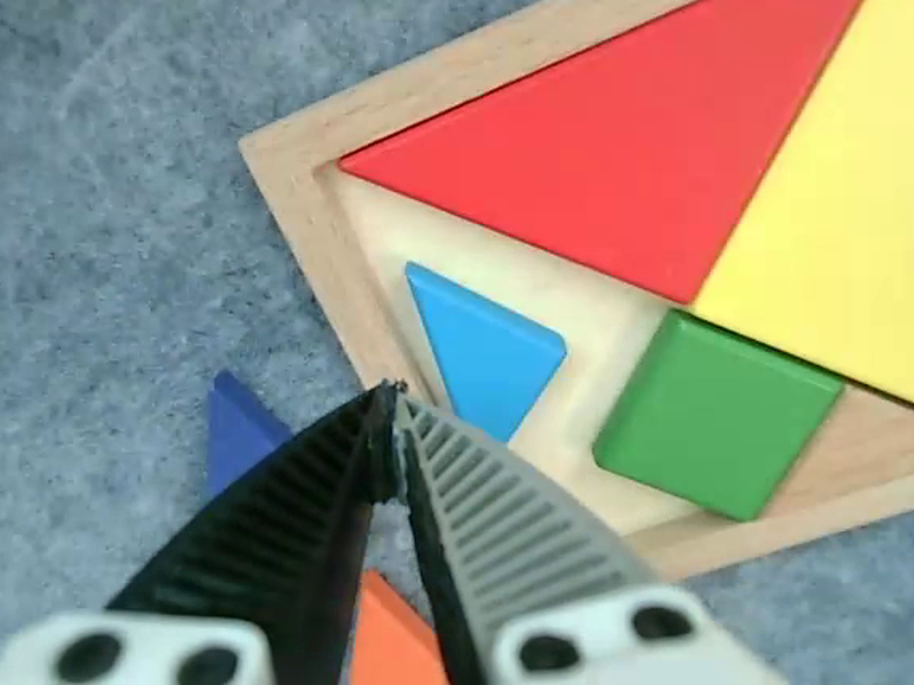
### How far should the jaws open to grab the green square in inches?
1.4 in

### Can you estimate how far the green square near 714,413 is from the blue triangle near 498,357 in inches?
1.7 in

